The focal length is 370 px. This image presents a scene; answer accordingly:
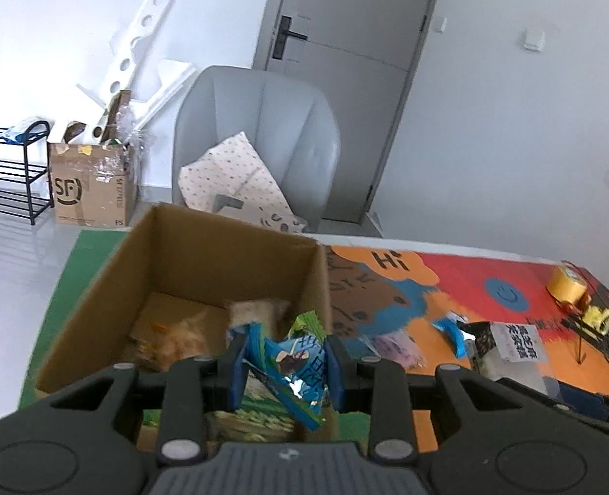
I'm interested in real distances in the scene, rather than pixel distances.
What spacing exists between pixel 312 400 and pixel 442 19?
208.4 cm

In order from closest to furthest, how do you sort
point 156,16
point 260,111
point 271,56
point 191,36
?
1. point 260,111
2. point 156,16
3. point 191,36
4. point 271,56

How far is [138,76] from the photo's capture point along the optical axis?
152.1cm

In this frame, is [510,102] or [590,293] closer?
[590,293]

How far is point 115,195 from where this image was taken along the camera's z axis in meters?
1.545

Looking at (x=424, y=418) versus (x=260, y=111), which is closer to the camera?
(x=424, y=418)

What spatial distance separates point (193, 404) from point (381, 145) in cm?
217.5

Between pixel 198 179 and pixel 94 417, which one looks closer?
pixel 94 417

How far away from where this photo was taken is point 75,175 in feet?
4.683

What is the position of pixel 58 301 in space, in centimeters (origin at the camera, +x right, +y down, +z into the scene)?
(-24.4, 5.3, 29.9)

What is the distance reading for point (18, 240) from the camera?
1362mm

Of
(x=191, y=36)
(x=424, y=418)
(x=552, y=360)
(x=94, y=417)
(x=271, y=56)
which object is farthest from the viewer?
(x=271, y=56)

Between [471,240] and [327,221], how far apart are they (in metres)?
1.057

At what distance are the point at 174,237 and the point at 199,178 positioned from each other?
65.7cm

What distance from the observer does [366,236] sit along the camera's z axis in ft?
7.054

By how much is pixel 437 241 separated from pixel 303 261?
4.728ft

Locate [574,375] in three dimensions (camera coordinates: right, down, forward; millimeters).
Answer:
(403, 184, 401)

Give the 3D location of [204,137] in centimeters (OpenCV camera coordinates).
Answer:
(-27.4, -30.6, 94.8)

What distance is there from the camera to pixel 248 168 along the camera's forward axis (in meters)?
0.996

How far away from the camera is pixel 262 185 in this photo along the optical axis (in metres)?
1.018

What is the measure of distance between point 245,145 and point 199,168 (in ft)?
0.489

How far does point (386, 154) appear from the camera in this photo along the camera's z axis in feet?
6.906

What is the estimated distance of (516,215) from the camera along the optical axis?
1178 millimetres
